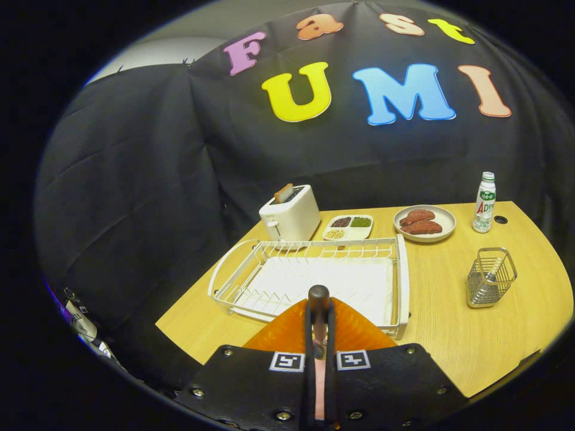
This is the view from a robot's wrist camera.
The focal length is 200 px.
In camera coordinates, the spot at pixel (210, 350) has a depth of 30.3 centimeters.
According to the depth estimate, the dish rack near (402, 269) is 23.7 centimeters from the camera.
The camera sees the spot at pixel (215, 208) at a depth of 108.0 centimeters.
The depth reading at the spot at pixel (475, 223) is 36.5 centimeters.
